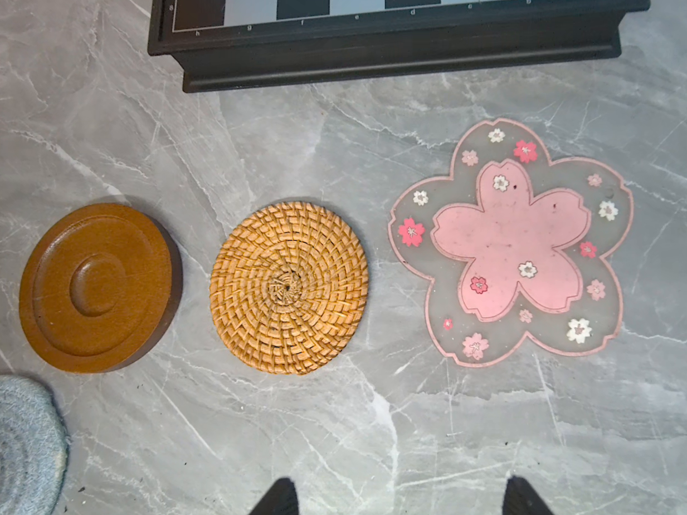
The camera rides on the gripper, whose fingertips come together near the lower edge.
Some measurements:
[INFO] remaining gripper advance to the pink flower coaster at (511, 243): 163 millimetres.
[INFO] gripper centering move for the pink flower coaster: Right by 74 millimetres / up by 0 millimetres.
